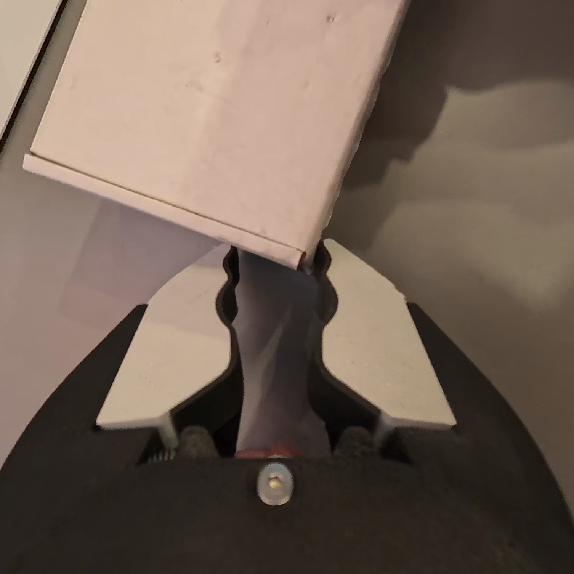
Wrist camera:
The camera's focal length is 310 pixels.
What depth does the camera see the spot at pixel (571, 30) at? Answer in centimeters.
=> Depth: 14 centimeters.
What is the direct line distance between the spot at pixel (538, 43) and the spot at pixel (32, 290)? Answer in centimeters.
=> 28 centimeters or so.
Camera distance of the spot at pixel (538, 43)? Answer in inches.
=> About 6 inches from the camera.
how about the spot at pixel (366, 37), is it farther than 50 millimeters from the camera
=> yes
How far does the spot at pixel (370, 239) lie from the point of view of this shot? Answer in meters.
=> About 0.15 meters from the camera.
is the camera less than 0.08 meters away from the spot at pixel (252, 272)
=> no
